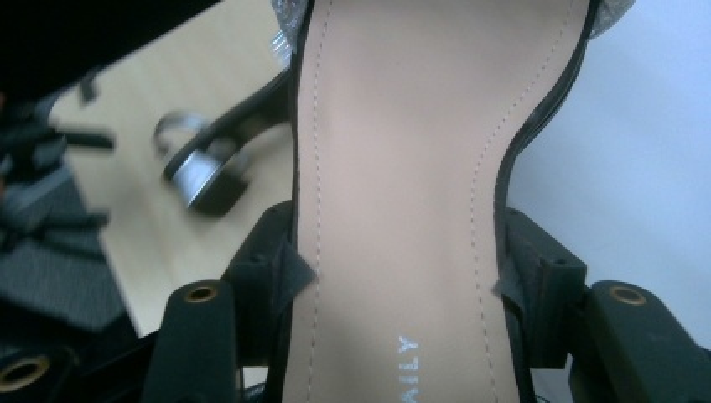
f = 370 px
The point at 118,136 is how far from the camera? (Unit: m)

0.42 m

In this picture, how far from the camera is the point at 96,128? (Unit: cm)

43 cm

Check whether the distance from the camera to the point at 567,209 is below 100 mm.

no

